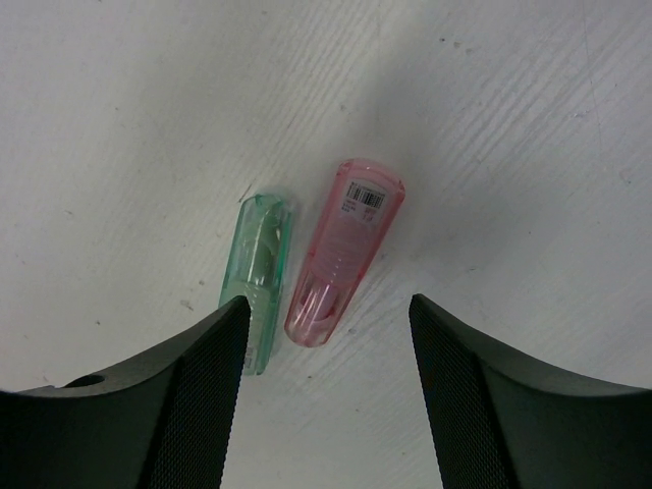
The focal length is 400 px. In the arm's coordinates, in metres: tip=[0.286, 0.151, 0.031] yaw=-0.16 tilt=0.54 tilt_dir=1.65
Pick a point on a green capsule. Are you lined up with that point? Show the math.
Green capsule: at (260, 276)
Spot straight below the gripper: (334, 286)
Error right in the image ≈ -0.031 m
Error up in the image ≈ 0.002 m
Image right, in the arm's axes = (cos(yaw), sin(yaw)) = (cos(-0.16), sin(-0.16)) = (0.987, -0.159)
Image up, in the arm's axes = (-sin(yaw), cos(yaw)) = (0.159, 0.987)
Move = error right · image right + error up · image up = -0.031 · (0.987, -0.159) + 0.002 · (0.159, 0.987) = (-0.030, 0.007) m
New position = tip + move = (0.286, 0.151) + (-0.030, 0.007) = (0.256, 0.158) m
Distance to move = √((-0.030)² + 0.007²) = 0.031 m
Lined up (within 0.02 m)? 0.031 ≥ 0.02, so no
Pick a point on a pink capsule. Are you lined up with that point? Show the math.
Pink capsule: at (343, 251)
Spot straight below the gripper: (334, 286)
Error right in the image ≈ 0.004 m
Error up in the image ≈ 0.015 m
Image right, in the arm's axes = (cos(yaw), sin(yaw)) = (cos(-0.16), sin(-0.16)) = (0.987, -0.159)
Image up, in the arm's axes = (-sin(yaw), cos(yaw)) = (0.159, 0.987)
Move = error right · image right + error up · image up = 0.004 · (0.987, -0.159) + 0.015 · (0.159, 0.987) = (0.006, 0.014) m
New position = tip + move = (0.286, 0.151) + (0.006, 0.014) = (0.292, 0.165) m
Distance to move = √(0.006² + 0.014²) = 0.015 m
Lined up (within 0.02 m)? 0.015 < 0.02, so yes
